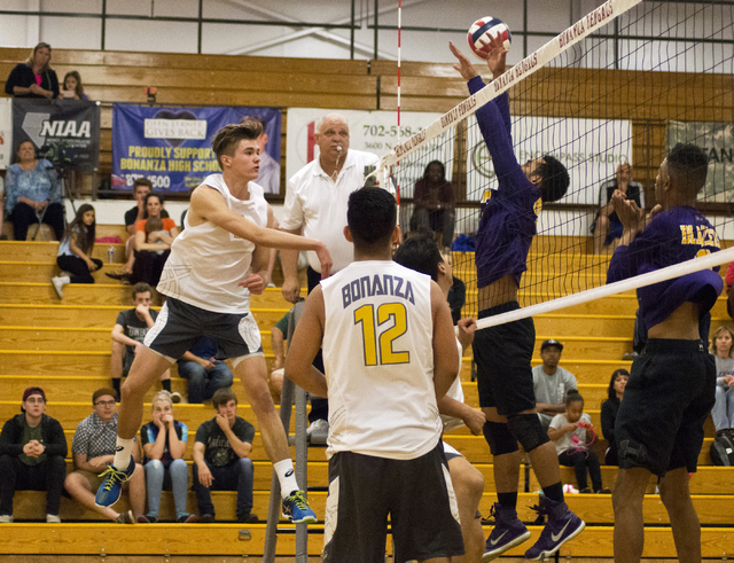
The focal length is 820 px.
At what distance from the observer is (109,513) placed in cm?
742

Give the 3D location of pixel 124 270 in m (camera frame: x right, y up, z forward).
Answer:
(-3.22, 0.15, 10.89)

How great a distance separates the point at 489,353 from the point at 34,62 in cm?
1103

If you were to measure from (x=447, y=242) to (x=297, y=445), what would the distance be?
5.69m

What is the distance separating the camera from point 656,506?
26.1 ft

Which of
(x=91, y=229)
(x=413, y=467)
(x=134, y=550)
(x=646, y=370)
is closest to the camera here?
(x=413, y=467)

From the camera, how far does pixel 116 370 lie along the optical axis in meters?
8.94

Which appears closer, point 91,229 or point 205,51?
point 91,229

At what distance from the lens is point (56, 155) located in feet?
41.4

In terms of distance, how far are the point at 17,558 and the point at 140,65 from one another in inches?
396

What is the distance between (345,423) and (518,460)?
208 cm

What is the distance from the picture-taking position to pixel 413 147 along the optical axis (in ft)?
18.2

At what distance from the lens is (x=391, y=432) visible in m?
3.15

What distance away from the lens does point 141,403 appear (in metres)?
4.73

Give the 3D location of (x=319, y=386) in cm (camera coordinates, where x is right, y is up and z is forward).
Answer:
(-20, -45, 349)

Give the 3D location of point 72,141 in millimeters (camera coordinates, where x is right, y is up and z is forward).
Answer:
(-4546, 2162, 12680)

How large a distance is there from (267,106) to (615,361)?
7.50 m

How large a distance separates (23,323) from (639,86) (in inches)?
419

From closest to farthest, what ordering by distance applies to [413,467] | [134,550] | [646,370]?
[413,467]
[646,370]
[134,550]

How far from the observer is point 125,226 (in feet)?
41.4

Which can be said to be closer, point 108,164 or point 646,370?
point 646,370

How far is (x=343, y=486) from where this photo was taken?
3213mm

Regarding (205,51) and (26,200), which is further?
(205,51)
